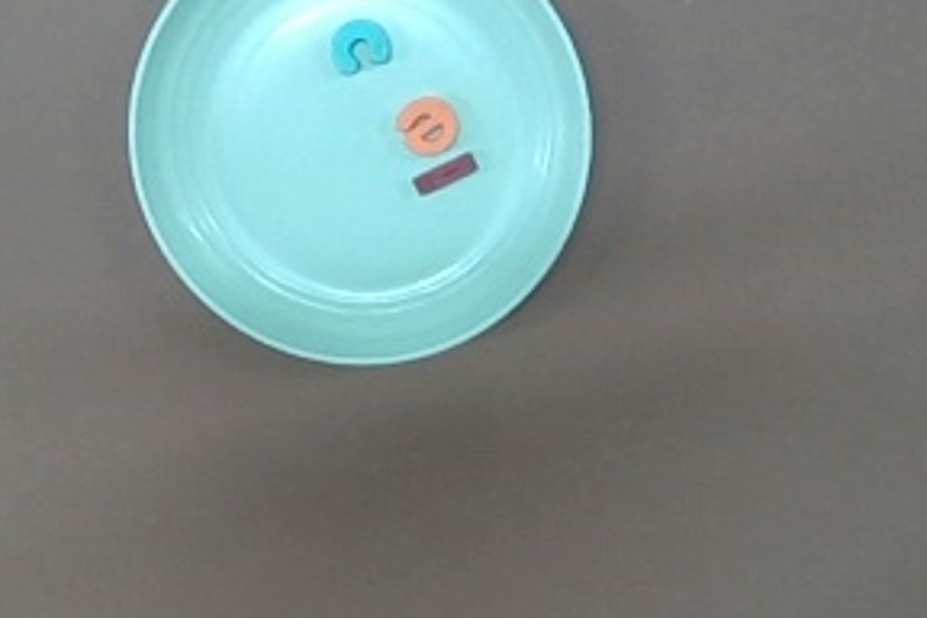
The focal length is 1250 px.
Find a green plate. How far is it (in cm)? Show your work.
Pixel: (355, 239)
Opposite edges: (130, 133), (590, 133)
Size in pixels = 590 − 130 = 460 px
True size ≈ 19.7 cm
Depth = focal length × true size ÷ size in pixels = 1250 × 19.7 ÷ 460 = 53.5 cm
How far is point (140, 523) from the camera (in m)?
0.60
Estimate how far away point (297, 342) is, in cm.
55.5
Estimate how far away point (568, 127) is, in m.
0.53
